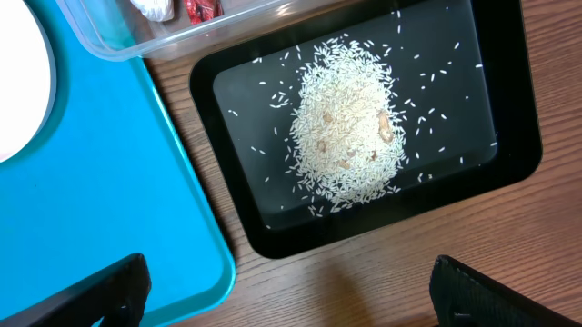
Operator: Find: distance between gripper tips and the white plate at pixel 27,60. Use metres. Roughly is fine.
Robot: Around 0.31 m.
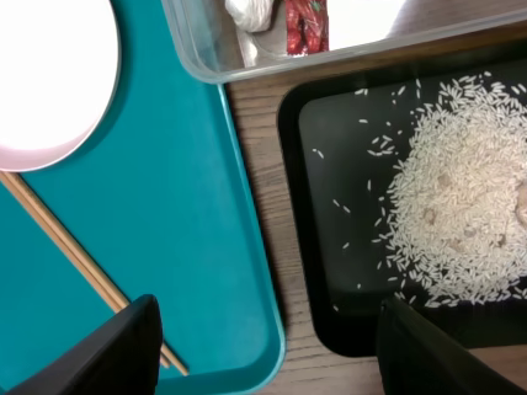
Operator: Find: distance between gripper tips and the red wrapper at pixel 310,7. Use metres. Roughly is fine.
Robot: Around 0.22 m.
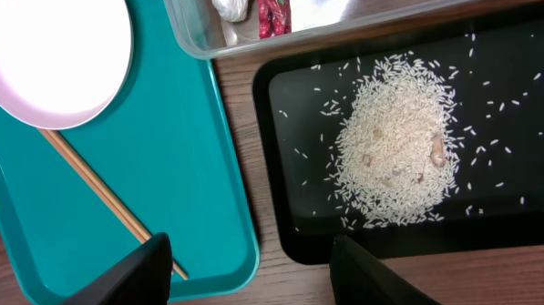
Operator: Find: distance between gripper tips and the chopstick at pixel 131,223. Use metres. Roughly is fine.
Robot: Around 0.27 m.
